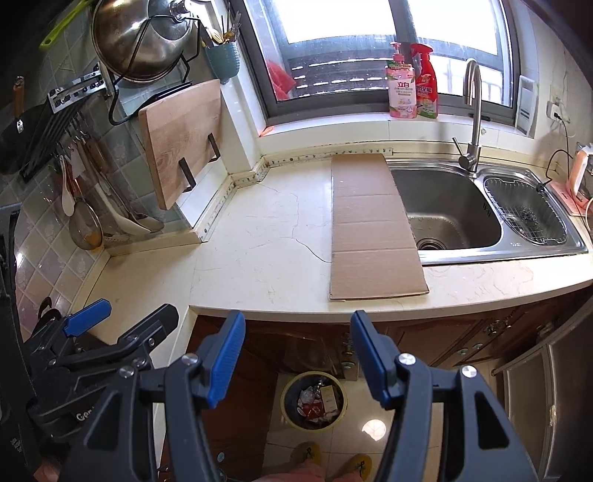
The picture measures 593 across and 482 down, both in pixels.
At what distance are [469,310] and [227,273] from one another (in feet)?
1.567

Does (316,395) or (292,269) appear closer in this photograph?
(292,269)

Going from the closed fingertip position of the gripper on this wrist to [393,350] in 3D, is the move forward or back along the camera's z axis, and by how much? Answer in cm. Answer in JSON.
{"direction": "back", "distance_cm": 4.5}

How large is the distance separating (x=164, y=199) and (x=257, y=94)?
0.562 meters

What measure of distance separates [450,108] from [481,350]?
2.902 ft

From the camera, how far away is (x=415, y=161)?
599 mm

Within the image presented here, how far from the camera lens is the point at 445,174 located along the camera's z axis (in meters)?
0.566

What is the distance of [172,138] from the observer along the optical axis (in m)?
0.357

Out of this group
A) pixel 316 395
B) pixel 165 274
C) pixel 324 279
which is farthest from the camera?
pixel 316 395

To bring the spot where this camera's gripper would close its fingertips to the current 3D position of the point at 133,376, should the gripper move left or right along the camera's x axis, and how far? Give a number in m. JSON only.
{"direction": "left", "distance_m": 0.062}

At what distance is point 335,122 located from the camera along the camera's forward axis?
634 mm

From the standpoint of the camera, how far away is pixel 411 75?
18.17 inches

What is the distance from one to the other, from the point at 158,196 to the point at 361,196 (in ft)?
1.504

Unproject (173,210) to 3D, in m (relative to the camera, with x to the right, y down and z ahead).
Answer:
(-0.306, -0.109, 0.495)

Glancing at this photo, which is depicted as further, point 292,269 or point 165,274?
point 165,274

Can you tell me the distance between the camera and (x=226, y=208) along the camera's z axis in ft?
2.083

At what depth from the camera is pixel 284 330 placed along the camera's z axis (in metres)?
0.459

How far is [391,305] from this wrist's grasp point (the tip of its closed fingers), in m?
0.256

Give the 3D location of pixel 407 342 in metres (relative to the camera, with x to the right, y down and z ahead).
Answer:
(0.273, 0.216, 0.482)

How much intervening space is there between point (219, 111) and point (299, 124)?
286 mm

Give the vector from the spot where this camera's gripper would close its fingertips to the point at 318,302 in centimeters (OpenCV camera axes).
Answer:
(3.4, 4.3, 24.1)

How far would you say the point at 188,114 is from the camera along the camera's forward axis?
0.377 meters

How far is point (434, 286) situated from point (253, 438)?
2.746 ft

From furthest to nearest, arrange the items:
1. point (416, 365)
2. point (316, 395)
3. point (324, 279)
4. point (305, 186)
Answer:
point (316, 395), point (305, 186), point (324, 279), point (416, 365)

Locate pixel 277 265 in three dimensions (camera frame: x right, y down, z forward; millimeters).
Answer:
(-40, 21, 445)

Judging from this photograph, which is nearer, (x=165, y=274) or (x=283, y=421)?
(x=165, y=274)

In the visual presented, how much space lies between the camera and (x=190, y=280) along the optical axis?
0.476m
